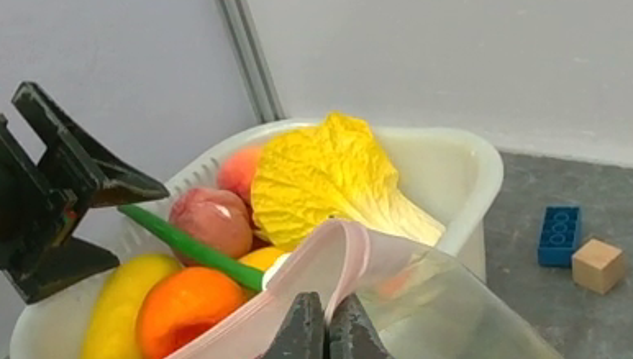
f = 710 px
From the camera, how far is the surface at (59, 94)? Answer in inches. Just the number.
32.6
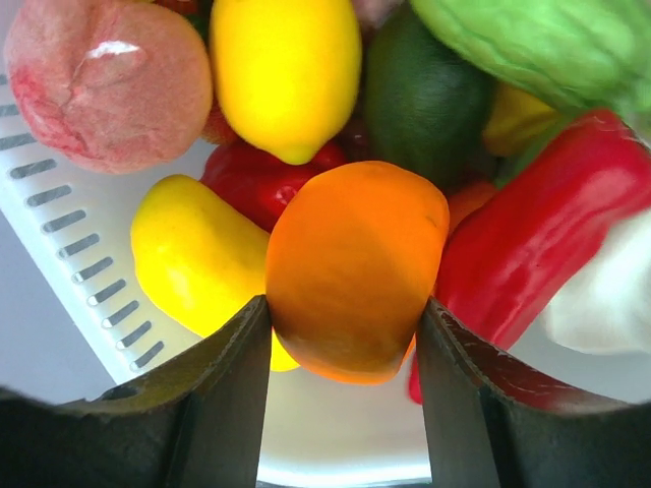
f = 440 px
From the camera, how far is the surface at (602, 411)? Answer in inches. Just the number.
1.6
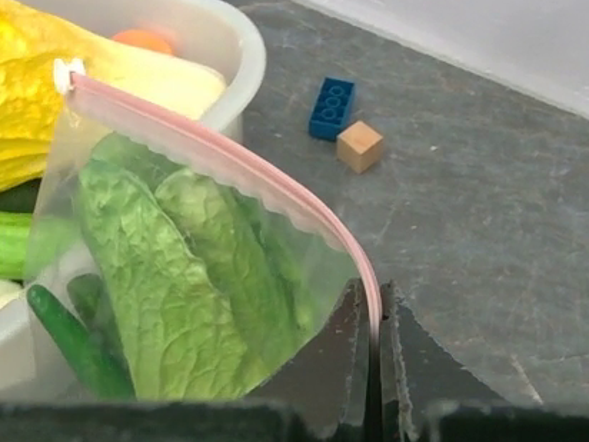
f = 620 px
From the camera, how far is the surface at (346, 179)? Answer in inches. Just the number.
22.2
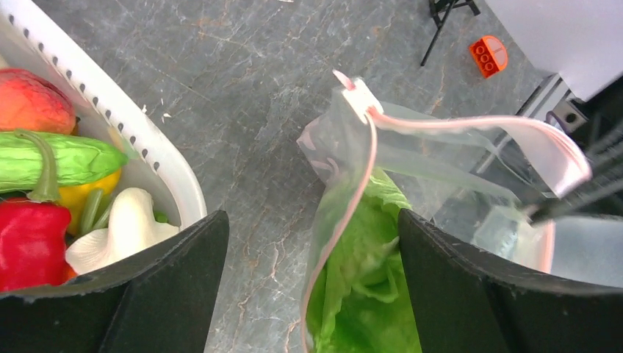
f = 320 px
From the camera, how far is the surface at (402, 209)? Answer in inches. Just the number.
5.7
